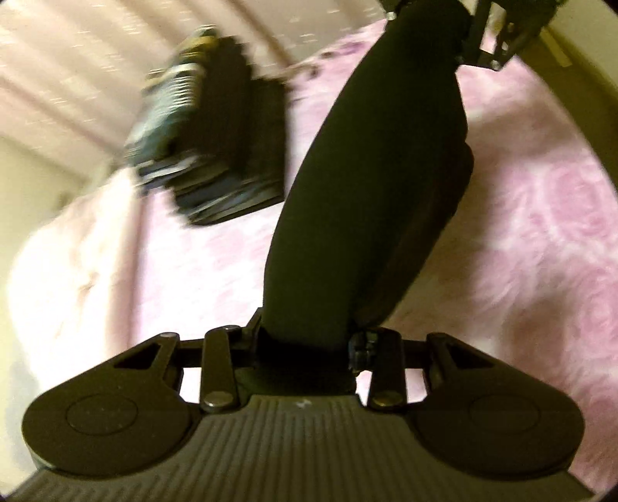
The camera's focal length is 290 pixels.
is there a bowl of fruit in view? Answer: no, there's no bowl of fruit in view.
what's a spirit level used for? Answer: it's used to check whether a surface is perfectly horizontal or vertical.
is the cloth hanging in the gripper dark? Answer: yes, it's dark
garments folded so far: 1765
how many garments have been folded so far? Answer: 1765 garments have been folded so far.
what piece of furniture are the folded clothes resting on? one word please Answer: bed
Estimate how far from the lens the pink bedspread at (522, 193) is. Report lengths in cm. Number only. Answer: 30.1
